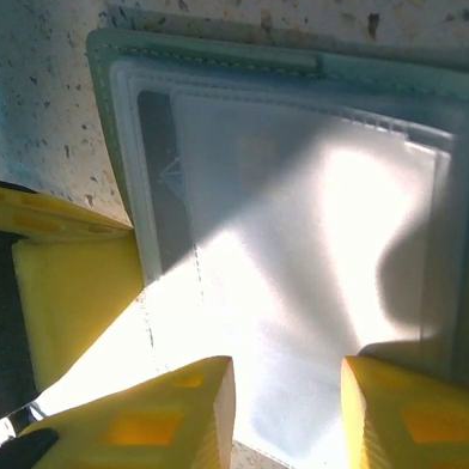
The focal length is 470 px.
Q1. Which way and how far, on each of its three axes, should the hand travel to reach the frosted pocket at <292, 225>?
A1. right by 0.1 cm; up by 3.1 cm; forward by 0.7 cm

